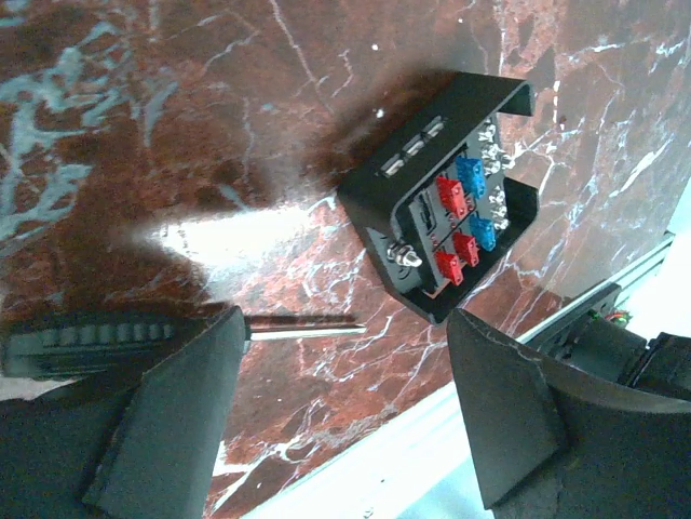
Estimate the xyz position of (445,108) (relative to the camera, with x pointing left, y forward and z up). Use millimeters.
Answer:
(-41, 176, 64)

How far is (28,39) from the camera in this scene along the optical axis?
0.316 ft

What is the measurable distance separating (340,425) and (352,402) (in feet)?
0.055

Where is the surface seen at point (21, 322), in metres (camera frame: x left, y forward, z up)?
(0.093, 0.120, -0.018)

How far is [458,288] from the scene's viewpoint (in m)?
0.217

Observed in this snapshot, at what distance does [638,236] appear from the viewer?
0.500m

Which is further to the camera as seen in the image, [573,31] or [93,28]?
[573,31]

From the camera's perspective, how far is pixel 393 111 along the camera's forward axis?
175mm

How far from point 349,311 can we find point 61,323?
124mm

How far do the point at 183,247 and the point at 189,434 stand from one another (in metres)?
0.062

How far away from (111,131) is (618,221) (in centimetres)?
46.0

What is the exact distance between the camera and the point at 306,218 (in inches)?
6.69

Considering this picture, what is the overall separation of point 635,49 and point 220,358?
0.338 metres

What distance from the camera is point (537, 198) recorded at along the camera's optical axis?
0.218 metres

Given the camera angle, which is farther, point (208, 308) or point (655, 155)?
point (655, 155)

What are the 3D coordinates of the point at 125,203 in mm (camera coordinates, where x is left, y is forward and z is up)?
(65, 124, 17)

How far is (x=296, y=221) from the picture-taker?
167 millimetres

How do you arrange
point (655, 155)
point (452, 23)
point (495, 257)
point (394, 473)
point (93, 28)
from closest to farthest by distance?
1. point (93, 28)
2. point (452, 23)
3. point (495, 257)
4. point (394, 473)
5. point (655, 155)

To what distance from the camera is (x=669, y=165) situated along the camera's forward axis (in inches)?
18.15

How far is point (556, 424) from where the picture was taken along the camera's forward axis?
78mm

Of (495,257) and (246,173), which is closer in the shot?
(246,173)

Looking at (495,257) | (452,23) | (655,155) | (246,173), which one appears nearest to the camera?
(246,173)

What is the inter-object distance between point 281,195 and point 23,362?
0.094 m
